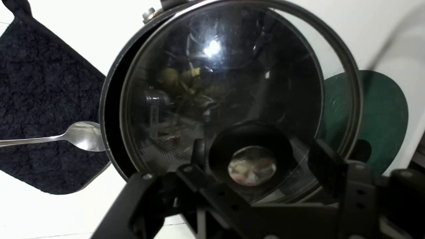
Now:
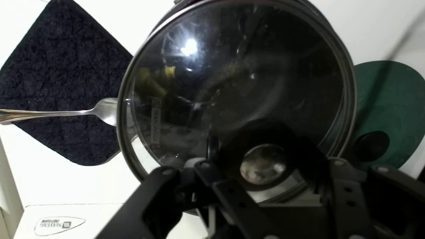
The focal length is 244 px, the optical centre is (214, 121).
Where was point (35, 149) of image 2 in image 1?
[1, 180]
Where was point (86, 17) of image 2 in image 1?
[52, 38]
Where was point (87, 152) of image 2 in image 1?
[60, 180]
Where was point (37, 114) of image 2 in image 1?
[1, 143]
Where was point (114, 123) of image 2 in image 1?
[88, 147]
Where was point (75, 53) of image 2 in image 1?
[41, 76]
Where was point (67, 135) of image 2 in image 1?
[37, 163]
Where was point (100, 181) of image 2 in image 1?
[76, 210]
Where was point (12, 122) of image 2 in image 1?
out of view
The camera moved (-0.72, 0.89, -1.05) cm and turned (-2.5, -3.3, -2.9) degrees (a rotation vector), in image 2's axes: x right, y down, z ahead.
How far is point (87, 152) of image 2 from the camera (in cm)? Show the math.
In image 1: (60, 180)
Lens distortion: small
With the camera's turn undone = (60, 180) rotated by (2.5, 3.3, 2.9) degrees = (78, 160)
Parallax in x = 78 - 87 = -9 px, too small to triangulate
Depth by eye ≈ 32.6 cm
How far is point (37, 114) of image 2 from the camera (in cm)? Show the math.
In image 1: (1, 143)
Lens distortion: small
With the camera's turn undone = (1, 143) rotated by (2.5, 3.3, 2.9) degrees = (24, 122)
Parallax in x = 24 - 37 = -13 px
Pixels from centre = 24 - 214 = -190 px
Depth = (focal length × move right - pixels from centre × move ahead) / parallax = (244 × (-0.72) - (-190) × (-1.05)) / (-13) = (-175.68 - 199.5) / (-13) = -375.18 / (-13) = 28.9 cm
